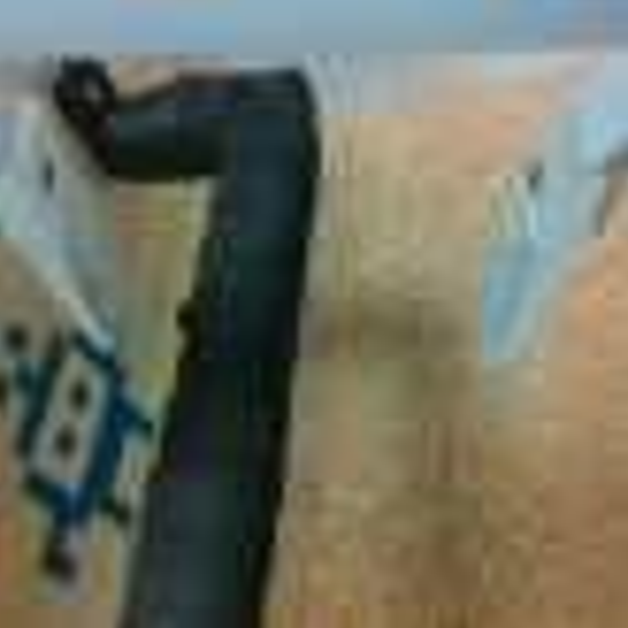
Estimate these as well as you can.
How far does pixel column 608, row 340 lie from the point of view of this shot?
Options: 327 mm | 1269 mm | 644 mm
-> 327 mm
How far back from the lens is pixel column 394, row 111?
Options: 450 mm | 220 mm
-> 450 mm
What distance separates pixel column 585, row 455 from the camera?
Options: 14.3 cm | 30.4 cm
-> 30.4 cm
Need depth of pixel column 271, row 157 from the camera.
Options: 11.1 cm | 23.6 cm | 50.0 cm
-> 23.6 cm
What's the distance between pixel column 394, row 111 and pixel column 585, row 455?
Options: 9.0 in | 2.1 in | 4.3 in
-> 9.0 in
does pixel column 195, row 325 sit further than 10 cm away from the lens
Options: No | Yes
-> Yes
